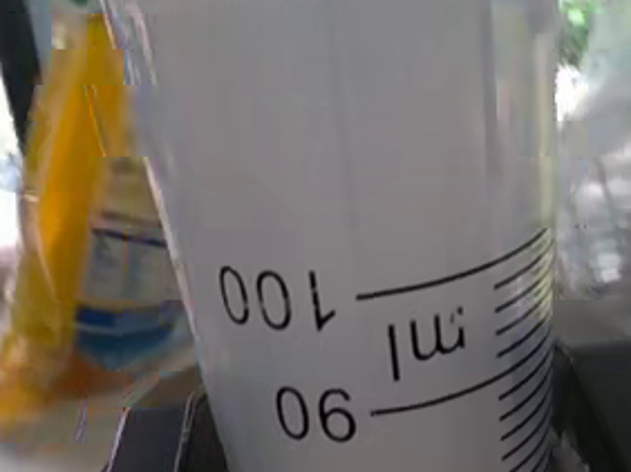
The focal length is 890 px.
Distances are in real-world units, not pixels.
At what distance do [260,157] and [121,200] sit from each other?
0.396 metres

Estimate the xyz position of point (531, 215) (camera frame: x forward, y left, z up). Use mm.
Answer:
(73, -18, 1)

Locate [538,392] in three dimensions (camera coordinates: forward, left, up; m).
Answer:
(0.078, -0.020, -0.014)

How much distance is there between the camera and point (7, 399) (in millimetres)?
506

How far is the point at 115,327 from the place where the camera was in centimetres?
50.6

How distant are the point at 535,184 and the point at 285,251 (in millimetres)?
21

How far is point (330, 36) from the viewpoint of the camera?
0.066m

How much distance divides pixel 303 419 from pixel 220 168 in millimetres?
22

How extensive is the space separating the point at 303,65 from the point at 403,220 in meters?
0.014

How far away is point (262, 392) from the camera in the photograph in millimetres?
74

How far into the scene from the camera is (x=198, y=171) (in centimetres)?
7.1

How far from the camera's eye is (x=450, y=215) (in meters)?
0.069

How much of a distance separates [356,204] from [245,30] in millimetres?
15

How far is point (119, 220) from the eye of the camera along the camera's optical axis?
1.504ft

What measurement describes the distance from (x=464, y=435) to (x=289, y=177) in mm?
27

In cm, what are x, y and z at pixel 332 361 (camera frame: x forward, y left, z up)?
(7.1, -0.1, -1.0)

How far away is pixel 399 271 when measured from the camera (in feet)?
0.227

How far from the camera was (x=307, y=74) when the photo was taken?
0.067m
